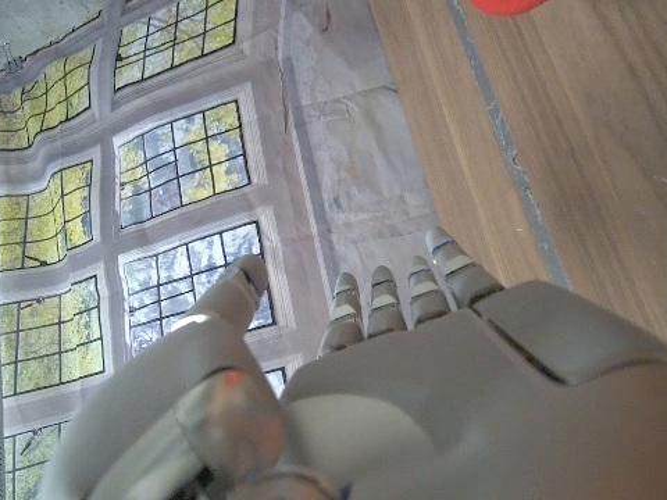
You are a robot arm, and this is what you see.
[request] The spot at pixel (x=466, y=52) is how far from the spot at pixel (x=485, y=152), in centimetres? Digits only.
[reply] 8.3
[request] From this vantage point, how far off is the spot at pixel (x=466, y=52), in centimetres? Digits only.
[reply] 27.9
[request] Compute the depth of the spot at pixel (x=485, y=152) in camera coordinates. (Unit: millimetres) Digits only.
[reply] 290
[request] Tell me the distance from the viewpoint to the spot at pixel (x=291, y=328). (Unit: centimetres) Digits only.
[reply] 49.4
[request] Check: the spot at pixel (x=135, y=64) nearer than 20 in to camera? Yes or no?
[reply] no
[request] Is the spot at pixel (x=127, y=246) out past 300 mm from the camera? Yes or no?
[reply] yes
